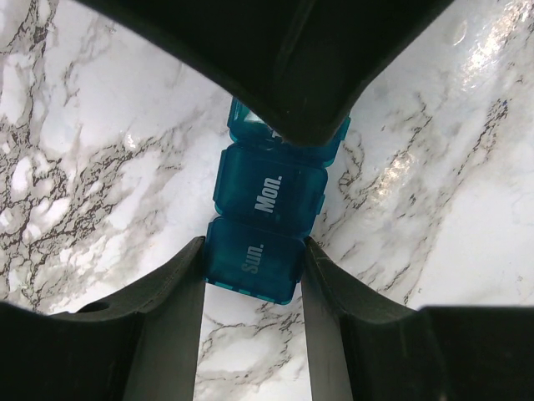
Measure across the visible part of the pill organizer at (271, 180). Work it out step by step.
Real span ~ 4.1 cm
Opposite edges: (215, 191), (319, 212)
Span in the image = sqrt((319 - 215)**2 + (212 - 191)**2) = 106 px
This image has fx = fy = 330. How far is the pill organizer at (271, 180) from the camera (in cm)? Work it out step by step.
Distance = focal length * real span / span in the image = 330 * 4.1 / 106 = 12.8 cm
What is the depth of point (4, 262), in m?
0.182
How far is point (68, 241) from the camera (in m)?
0.171
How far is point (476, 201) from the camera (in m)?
0.135
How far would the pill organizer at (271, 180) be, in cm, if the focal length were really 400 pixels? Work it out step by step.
Distance = focal length * real span / span in the image = 400 * 4.1 / 106 = 15.5 cm
